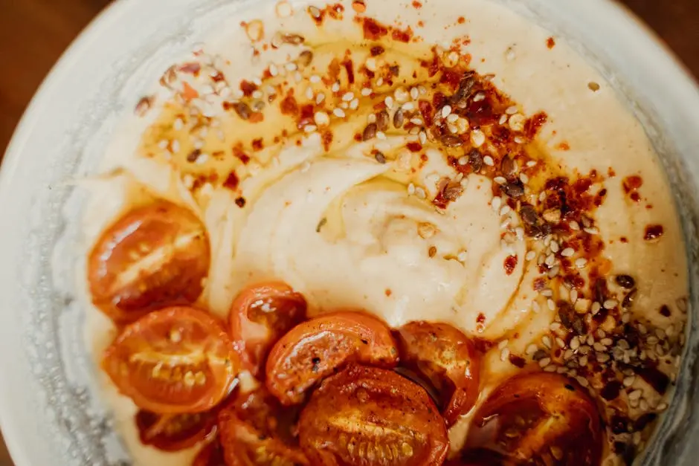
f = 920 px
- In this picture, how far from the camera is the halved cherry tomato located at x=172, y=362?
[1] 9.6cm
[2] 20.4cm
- 2
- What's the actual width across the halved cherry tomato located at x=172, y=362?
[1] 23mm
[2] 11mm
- 1
